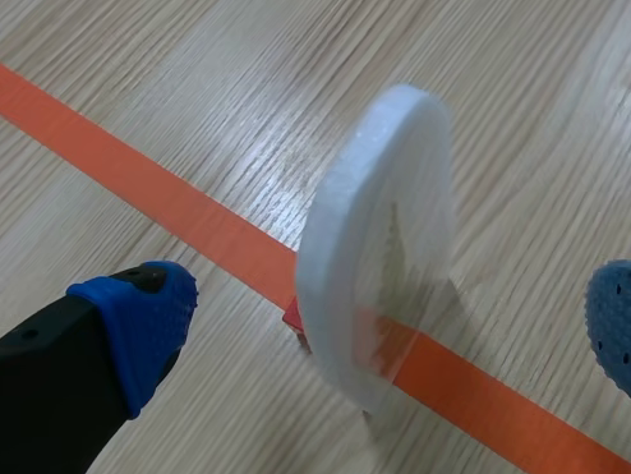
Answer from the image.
Quick one: depth of the point at <603, 353>? Reply in plain English.
The distance between the camera and the point at <603, 353> comes out to 10.1cm.
Range to the point at <198, 249>? Reply in plain English.
From the lens, the point at <198, 249> is about 19.6cm away.
is the point at <327, 262> behind the point at <547, 366> depth-wise
Answer yes or no.
No
Measure the straight-line distance from the point at <21, 214> to the point at <547, 366>. Reply in plain English.
The real-world distance between the point at <21, 214> and the point at <547, 366> is approximately 21.3cm.
depth from camera for the point at <377, 46>
Reply in plain English.
The distance between the camera and the point at <377, 46> comes out to 21.8cm.
What distance is the point at <532, 290> from the camera at? Reply in plain English.
The point at <532, 290> has a depth from the camera of 16.8cm.
What distance separates the point at <21, 214> from the camera? Reply in plain English.
The distance from the camera to the point at <21, 214> is 21.7cm.
